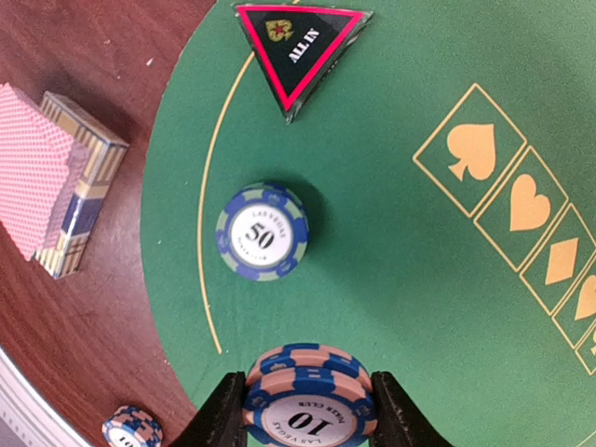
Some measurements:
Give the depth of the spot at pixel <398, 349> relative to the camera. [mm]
The spot at pixel <398, 349> lies at roughly 155 millimetres from the camera.
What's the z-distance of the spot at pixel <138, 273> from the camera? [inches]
In camera coordinates, the spot at pixel <138, 273> has a depth of 6.3 inches.
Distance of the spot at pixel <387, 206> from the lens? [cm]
The distance between the lens and the spot at pixel <387, 206> is 14.5 centimetres.
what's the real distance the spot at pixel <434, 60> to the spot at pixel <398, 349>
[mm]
The straight-line distance between the spot at pixel <434, 60> and the spot at pixel <398, 349> is 150 millimetres.
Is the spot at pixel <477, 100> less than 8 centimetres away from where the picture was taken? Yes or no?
No
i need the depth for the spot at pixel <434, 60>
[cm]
In camera coordinates, the spot at pixel <434, 60> has a depth of 13.4 centimetres.
